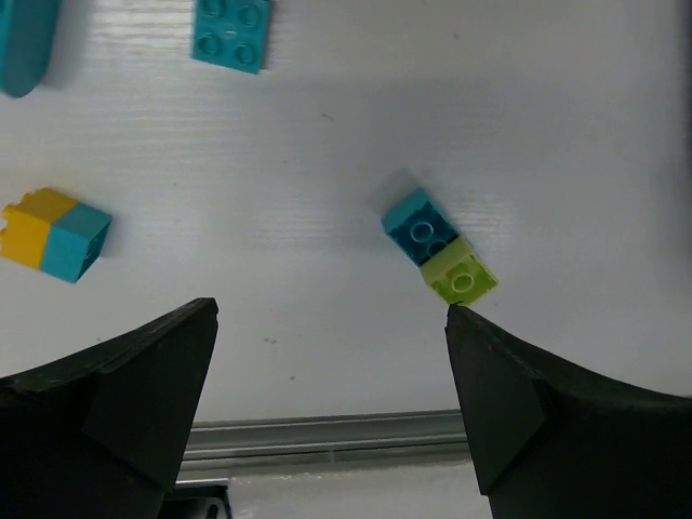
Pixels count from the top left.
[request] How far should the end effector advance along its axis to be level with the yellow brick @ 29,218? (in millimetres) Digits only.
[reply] 70
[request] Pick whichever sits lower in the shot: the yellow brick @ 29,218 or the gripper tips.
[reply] the gripper tips
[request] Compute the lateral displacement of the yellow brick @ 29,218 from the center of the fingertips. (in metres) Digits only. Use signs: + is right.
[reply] -0.156
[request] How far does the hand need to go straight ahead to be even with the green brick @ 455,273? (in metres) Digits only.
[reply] 0.068
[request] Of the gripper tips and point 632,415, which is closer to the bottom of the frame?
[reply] point 632,415
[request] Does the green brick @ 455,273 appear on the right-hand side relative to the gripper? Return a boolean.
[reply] true
